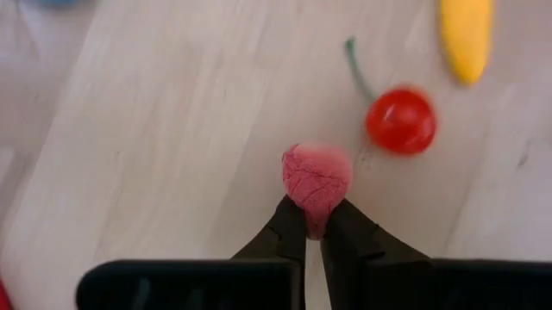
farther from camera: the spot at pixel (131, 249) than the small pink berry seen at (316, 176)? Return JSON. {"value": true}
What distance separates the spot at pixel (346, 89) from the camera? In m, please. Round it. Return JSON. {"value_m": 0.11}
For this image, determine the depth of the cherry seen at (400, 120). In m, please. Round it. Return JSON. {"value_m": 0.09}
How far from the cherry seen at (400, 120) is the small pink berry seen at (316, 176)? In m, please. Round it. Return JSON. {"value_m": 0.03}
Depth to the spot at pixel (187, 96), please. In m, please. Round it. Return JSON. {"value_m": 0.12}
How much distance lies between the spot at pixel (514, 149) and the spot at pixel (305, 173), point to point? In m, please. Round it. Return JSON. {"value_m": 0.08}
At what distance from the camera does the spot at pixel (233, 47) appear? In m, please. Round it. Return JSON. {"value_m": 0.12}
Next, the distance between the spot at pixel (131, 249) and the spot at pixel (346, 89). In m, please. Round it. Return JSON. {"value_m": 0.11}
